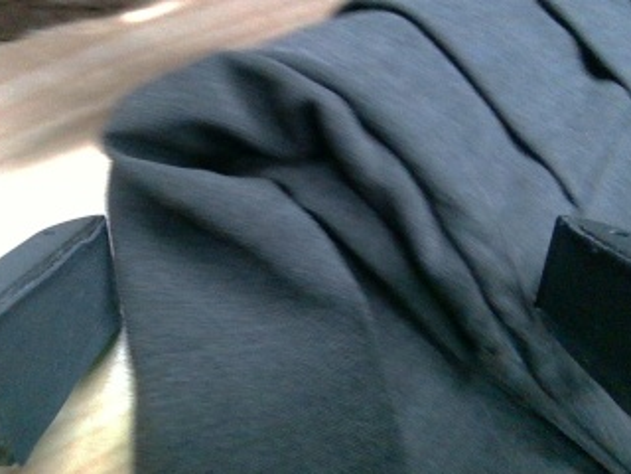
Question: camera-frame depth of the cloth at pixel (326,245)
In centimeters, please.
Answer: ~9.7 centimeters.

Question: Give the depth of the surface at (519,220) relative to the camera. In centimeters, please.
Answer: ~11.6 centimeters.

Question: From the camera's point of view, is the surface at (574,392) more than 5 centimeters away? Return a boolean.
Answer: True

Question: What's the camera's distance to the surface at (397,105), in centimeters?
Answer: ~11.2 centimeters.

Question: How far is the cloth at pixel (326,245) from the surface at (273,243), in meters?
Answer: ~0.012 meters.

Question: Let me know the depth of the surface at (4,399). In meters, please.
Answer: ~0.057 meters.

